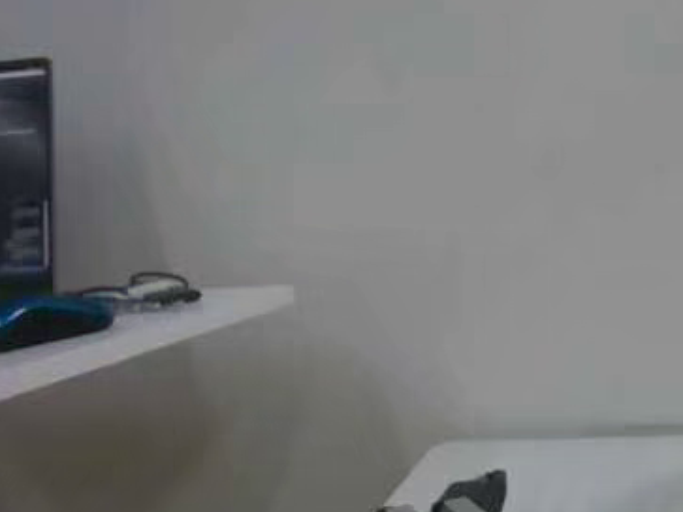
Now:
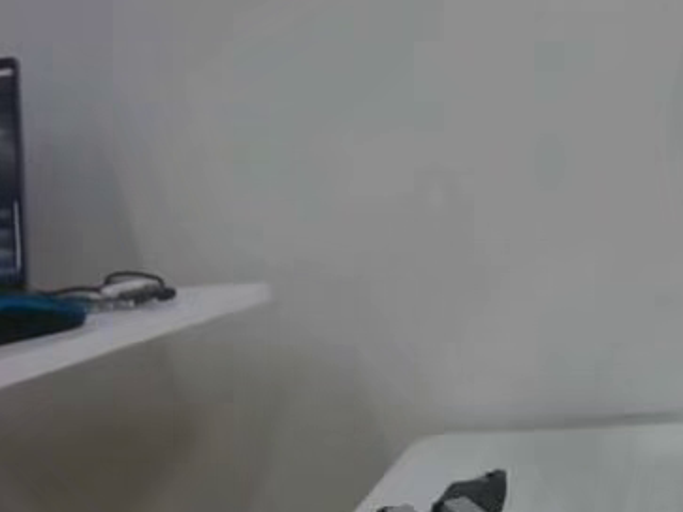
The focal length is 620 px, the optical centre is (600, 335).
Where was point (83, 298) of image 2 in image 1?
[109, 298]
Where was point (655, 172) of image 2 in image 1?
[681, 182]
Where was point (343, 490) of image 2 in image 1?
[359, 494]
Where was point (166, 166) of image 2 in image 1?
[192, 168]
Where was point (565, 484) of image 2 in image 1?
[585, 496]
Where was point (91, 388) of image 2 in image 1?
[113, 386]
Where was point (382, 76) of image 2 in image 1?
[409, 81]
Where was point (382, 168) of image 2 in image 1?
[407, 173]
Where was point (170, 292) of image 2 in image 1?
[195, 294]
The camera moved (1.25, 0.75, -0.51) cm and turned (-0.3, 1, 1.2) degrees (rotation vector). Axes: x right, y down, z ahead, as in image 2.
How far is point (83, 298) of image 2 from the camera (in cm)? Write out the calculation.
Same point in image 1: (109, 298)
Lens distortion: too large to triangulate
Depth ≈ 56.2 cm
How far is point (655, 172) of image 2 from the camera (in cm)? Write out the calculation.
Same point in image 1: (681, 182)
Lens distortion: small
Corrected for the turn = (681, 182) rotated by (0.3, -1, -1.2) degrees = (667, 177)
Shift in x = 667 - 655 = 12 px
Pixels from centre = 667 - 600 = 67 px
Depth = (focal length × move right - pixels from centre × move ahead) / shift = (620 × 1.25 - 67 × (-0.51)) / 12 = (775 - (-34.17)) / 12 = 809.17 / 12 = 67.4 cm
